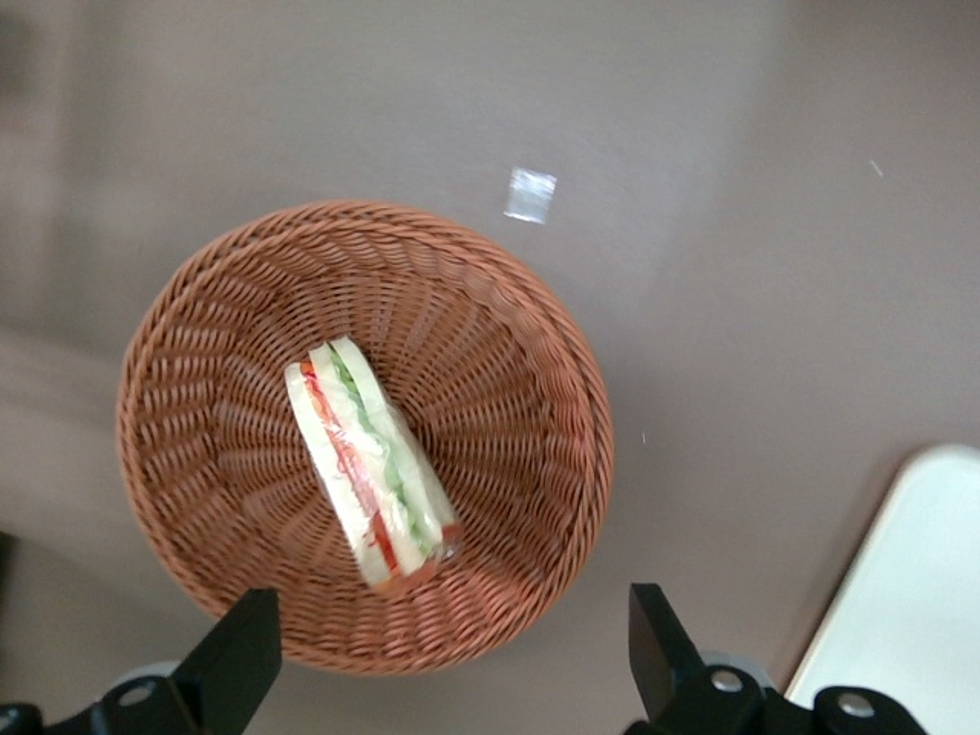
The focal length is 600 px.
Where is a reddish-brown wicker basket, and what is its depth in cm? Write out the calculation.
Location: (475, 348)
Opposite edges: (149, 313), (584, 558)
Apparent size = sqrt((584 - 149)^2 + (558 - 313)^2) = 499 px
Physical size ≈ 29.5 cm
Depth = focal length * physical size / apparent size = 600 * 29.5 / 499 = 35.5 cm
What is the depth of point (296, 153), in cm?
37.5
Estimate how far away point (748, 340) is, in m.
0.395
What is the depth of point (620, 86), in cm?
36.5
